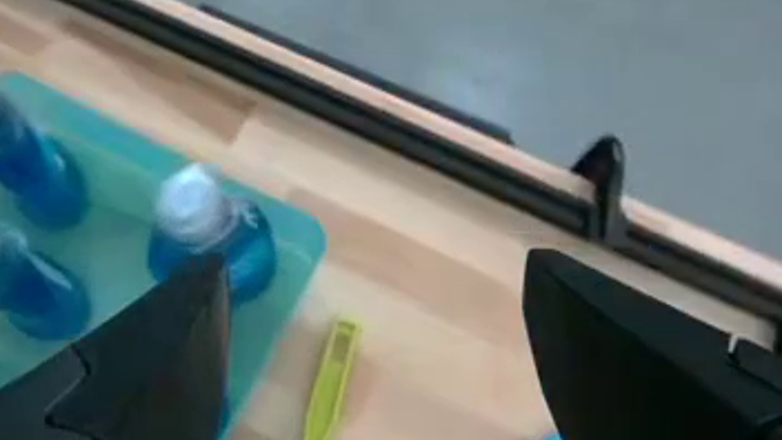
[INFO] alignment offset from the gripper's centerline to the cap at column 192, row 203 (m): 0.07 to the left / 0.08 down
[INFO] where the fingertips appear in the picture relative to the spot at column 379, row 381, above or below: above
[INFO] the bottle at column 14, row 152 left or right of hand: left
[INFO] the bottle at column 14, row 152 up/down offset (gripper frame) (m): 0.08 down
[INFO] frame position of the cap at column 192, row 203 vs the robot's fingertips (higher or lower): higher
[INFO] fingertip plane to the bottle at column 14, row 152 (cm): 30
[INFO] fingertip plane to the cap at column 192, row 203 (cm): 22
